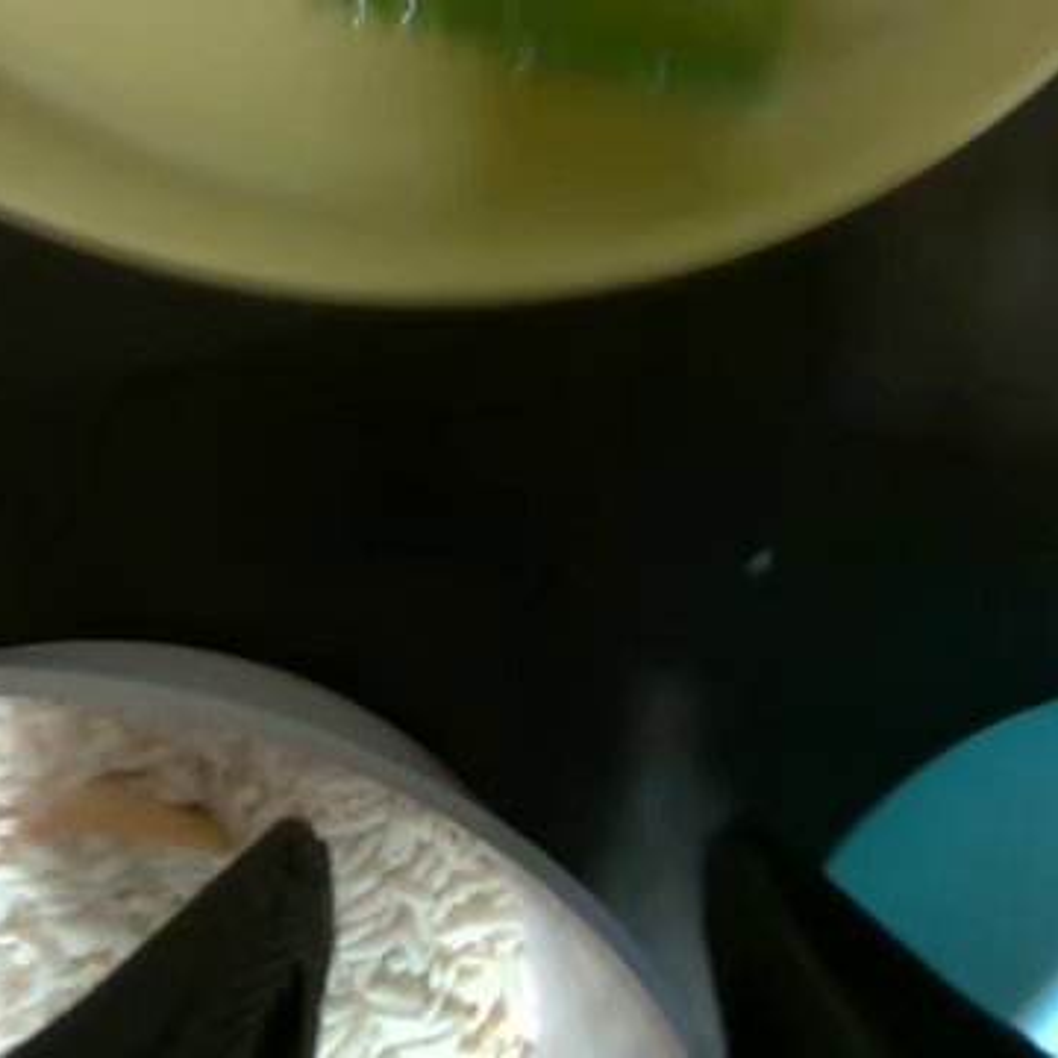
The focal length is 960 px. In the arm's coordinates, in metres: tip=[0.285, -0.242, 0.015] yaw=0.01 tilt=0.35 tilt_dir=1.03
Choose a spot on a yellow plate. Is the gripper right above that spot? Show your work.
Yellow plate: at (254, 145)
Going straight down, the gripper lands at: (481, 820)
Offset right in the image ≈ -0.022 m
Offset up in the image ≈ 0.070 m
Image right, in the arm's axes = (cos(yaw), sin(yaw)) = (cos(0.01), sin(0.01)) = (1.000, 0.010)
Image up, in the arm's axes = (-sin(yaw), cos(yaw)) = (-0.010, 1.000)
Move = offset right · image right + offset up · image up = -0.022 · (1.000, 0.010) + 0.070 · (-0.010, 1.000) = (-0.023, 0.070) m
New position = tip + move = (0.285, -0.242) + (-0.023, 0.070) = (0.262, -0.172) m
Distance to move = √((-0.023)² + 0.070²) = 0.074 m
Lined up (within 0.02 m)? 0.074 ≥ 0.02, so no
